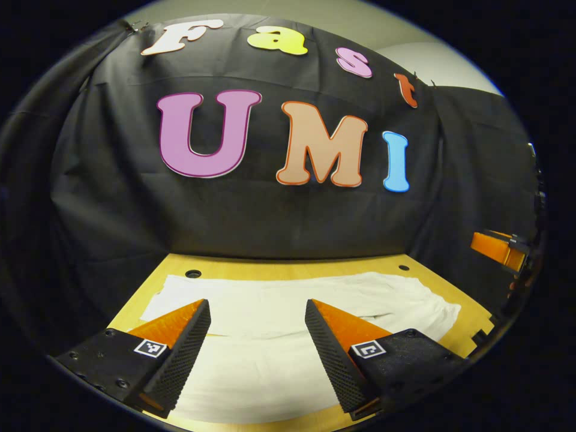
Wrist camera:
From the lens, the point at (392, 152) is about 63.5 cm away.
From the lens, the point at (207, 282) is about 46.2 cm away.
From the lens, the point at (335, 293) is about 49.2 cm away.
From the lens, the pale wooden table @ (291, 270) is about 60.5 cm away.
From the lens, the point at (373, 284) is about 53.9 cm away.
